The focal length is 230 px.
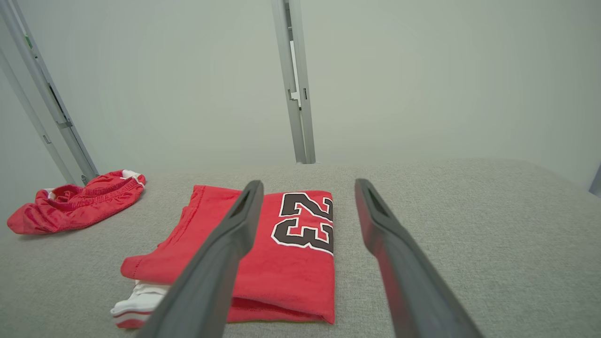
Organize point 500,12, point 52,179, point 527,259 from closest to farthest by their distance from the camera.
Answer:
point 527,259 → point 500,12 → point 52,179

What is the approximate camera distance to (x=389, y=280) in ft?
0.230

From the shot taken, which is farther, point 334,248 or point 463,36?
point 463,36

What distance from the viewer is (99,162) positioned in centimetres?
107.0

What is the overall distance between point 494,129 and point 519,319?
2.291 ft

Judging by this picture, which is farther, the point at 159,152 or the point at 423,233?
the point at 159,152

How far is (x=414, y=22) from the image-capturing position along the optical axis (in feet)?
2.030

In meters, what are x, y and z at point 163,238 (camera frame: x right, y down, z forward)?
(-0.199, 0.102, 0.336)

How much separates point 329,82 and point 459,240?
0.586 metres

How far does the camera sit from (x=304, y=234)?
264 millimetres

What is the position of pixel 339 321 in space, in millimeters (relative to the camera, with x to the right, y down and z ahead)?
(36, 138, 207)

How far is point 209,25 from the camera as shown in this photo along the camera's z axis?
2.387 feet

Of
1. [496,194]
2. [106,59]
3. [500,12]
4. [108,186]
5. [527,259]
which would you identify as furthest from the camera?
[106,59]

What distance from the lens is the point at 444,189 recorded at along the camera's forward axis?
0.365 m

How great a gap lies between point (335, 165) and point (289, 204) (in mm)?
215

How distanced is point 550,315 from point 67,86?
1.477 metres

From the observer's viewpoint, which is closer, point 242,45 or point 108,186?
point 108,186

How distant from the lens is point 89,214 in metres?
0.401

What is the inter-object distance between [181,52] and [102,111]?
0.478 meters

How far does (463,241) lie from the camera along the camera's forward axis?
26.6 cm

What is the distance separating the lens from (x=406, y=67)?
2.189 feet

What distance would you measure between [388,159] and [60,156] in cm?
137.2

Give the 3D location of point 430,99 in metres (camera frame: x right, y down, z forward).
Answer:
(0.393, -0.210, 0.692)
